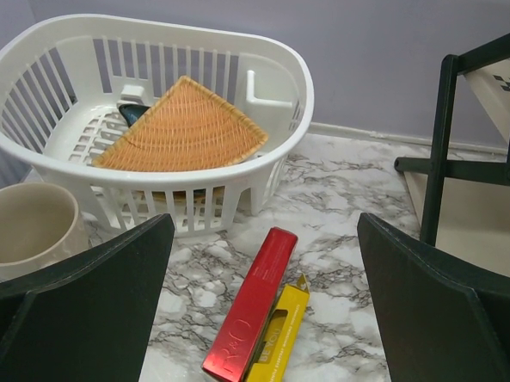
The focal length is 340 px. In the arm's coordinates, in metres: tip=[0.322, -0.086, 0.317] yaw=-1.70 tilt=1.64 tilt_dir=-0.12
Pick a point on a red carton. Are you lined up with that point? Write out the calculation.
Red carton: pixel (228, 360)
Where the gripper would land, going straight down: (228, 373)
Offset right in the image ≈ -0.002 m
Offset up in the image ≈ 0.012 m
Image right, in the arm's axes = (cos(yaw), sin(yaw)) = (cos(-1.70), sin(-1.70)) = (-0.129, -0.992)
Image up, in the arm's axes = (-sin(yaw), cos(yaw)) = (0.992, -0.129)
Move = offset right × image right + offset up × image up = -0.002 × (-0.129, -0.992) + 0.012 × (0.992, -0.129) = (0.012, 0.000) m
Goal = tip + move = (0.322, -0.086) + (0.012, 0.000) = (0.334, -0.086) m
Length of the move = √(0.012² + 0.000²) = 0.012 m
Lined up (within 0.02 m)? 0.012 < 0.02, so yes
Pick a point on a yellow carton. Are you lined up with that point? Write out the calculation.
Yellow carton: pixel (268, 369)
Where the gripper would land, going straight down: (228, 373)
Offset right in the image ≈ 0.041 m
Offset up in the image ≈ 0.007 m
Image right, in the arm's axes = (cos(yaw), sin(yaw)) = (cos(-1.70), sin(-1.70)) = (-0.129, -0.992)
Image up, in the arm's axes = (-sin(yaw), cos(yaw)) = (0.992, -0.129)
Move = offset right × image right + offset up × image up = 0.041 × (-0.129, -0.992) + 0.007 × (0.992, -0.129) = (0.002, -0.042) m
Goal = tip + move = (0.322, -0.086) + (0.002, -0.042) = (0.324, -0.128) m
Length of the move = √(0.002² + (-0.042)²) = 0.042 m
Lined up (within 0.02 m)? 0.042 ≥ 0.02, so no
